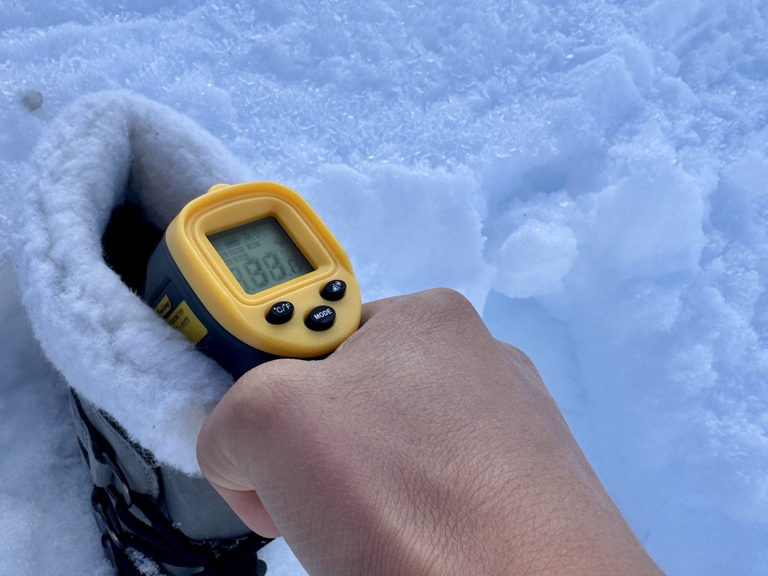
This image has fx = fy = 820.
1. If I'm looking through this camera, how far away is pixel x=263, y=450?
Estimated at 18.2 centimeters.
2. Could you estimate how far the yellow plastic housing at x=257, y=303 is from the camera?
21.2 centimeters from the camera.
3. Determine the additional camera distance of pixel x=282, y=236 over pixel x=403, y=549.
Just about 7.0 centimeters.
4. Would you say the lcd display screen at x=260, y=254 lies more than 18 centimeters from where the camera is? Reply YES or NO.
YES
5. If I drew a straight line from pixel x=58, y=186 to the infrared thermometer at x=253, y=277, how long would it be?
That's roughly 6.2 centimeters.
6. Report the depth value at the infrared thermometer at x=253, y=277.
It's 22.1 centimeters away.
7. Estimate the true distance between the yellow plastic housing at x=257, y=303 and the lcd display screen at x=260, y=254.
I'd say 2.2 centimeters.
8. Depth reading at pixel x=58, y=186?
It's 23.1 centimeters away.
